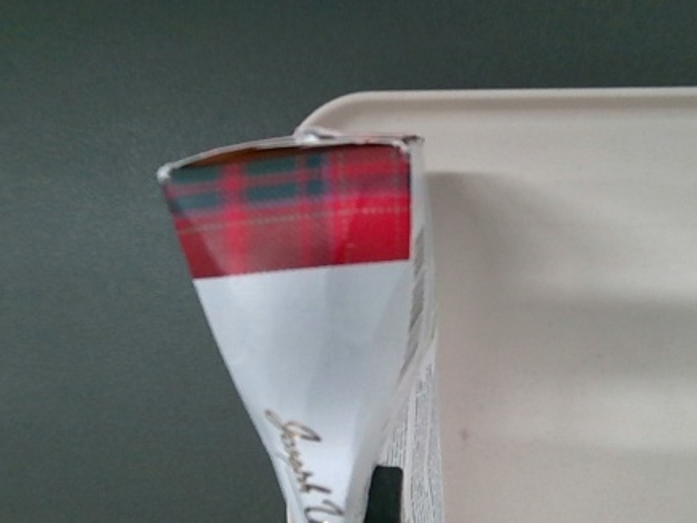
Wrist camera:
The z-distance from the camera to the surface at [304, 155] is 104 mm.
Seen from the camera, the box at [310, 323] lies at a depth of 106 mm.
The estimated distance from the surface at [223, 192] to the box at [310, 323] is 26 mm.
Measured from the camera, the surface at [202, 445] is 254 mm away.
In this photo, of the surface at [533, 167] and the surface at [223, 192], the more distant one is the surface at [533, 167].
Of the surface at [5, 239] and the surface at [326, 360], the one farther from the camera is the surface at [5, 239].
